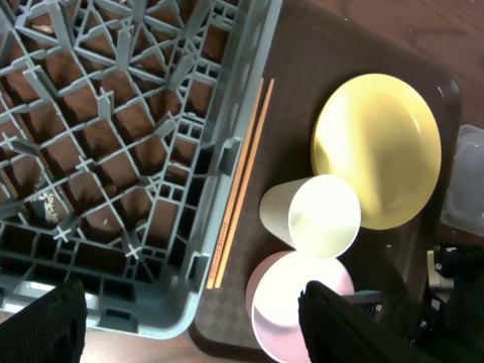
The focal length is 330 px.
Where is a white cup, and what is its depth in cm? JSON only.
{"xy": [309, 207], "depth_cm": 29.4}
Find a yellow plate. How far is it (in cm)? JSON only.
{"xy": [376, 137], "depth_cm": 40.6}
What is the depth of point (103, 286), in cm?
29.7
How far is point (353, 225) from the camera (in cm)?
30.4
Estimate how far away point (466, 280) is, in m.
0.300
